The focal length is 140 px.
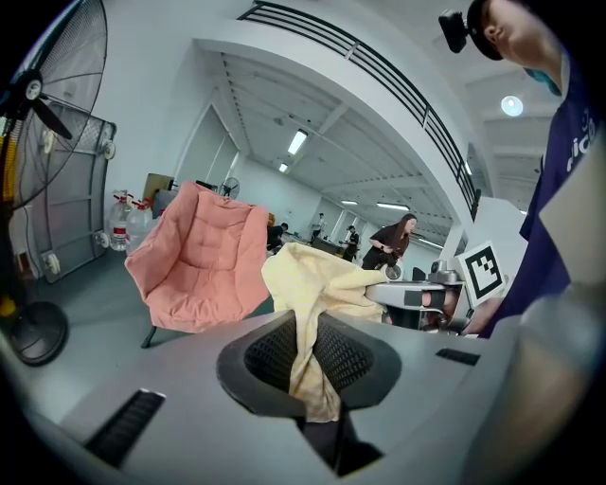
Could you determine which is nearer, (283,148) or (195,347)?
(195,347)

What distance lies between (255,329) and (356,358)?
0.06 m

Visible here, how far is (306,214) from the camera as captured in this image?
5255 mm

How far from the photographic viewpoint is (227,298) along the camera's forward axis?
629 mm

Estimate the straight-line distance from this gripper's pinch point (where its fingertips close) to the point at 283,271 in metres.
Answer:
0.04

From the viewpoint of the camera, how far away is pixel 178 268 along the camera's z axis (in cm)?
63.4

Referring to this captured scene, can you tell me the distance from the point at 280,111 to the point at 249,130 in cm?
184.2

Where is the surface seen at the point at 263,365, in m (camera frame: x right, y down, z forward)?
(-0.022, 0.072, 0.064)

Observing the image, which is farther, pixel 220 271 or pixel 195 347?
pixel 220 271

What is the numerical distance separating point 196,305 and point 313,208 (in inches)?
198.42

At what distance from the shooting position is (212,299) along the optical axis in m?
0.60

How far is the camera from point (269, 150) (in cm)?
452.6

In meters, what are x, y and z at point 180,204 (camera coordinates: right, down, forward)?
(-0.737, -0.213, 0.692)

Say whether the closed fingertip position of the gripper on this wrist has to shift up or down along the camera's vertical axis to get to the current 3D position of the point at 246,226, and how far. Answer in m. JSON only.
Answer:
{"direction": "up", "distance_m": 0.144}

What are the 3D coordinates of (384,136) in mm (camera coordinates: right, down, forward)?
(1291, -1625, 1791)

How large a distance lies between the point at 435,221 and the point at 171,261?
5.33 meters

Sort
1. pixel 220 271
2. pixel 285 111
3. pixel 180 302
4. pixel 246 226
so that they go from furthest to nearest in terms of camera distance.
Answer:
pixel 285 111 > pixel 246 226 > pixel 220 271 > pixel 180 302

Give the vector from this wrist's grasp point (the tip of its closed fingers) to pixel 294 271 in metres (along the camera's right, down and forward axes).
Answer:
(-0.015, -0.026, 0.010)

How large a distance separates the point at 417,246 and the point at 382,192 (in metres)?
3.01

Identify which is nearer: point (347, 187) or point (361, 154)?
point (361, 154)

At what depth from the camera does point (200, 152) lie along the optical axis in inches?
96.06

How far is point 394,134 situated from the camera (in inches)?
53.56

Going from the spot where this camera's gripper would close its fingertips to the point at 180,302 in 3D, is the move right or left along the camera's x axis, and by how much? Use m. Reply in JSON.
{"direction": "left", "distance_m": 0.541}

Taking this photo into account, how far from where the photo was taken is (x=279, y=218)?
5.19 meters

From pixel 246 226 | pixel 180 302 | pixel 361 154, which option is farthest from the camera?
pixel 361 154

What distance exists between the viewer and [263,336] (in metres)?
0.07

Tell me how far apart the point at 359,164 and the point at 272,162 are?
10.301ft
